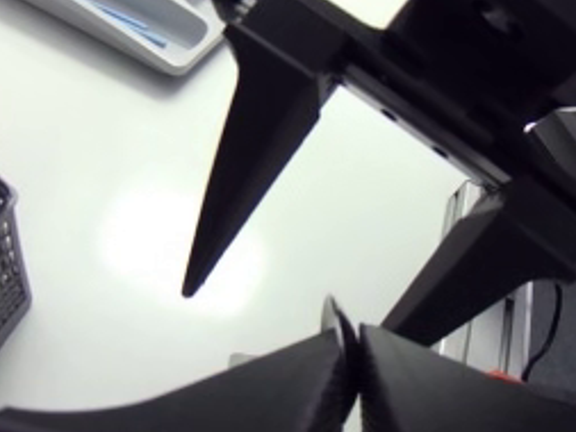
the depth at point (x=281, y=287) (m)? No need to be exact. Roughly 0.40 m
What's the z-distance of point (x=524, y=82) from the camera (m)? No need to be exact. Roughly 0.13 m
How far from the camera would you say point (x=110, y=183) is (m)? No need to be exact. Roughly 0.40 m
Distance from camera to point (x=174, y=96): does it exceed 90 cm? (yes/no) No
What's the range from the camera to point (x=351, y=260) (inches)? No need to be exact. Roughly 17 in
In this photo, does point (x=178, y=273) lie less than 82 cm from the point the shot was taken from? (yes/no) Yes
